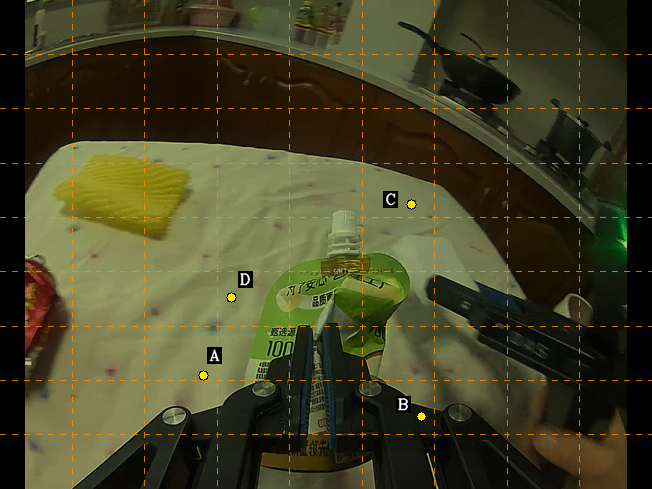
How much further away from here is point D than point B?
about 14.9 centimetres
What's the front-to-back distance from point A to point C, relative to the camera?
about 25.0 centimetres
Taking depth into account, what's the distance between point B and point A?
about 14.9 centimetres
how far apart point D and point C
about 29.7 centimetres
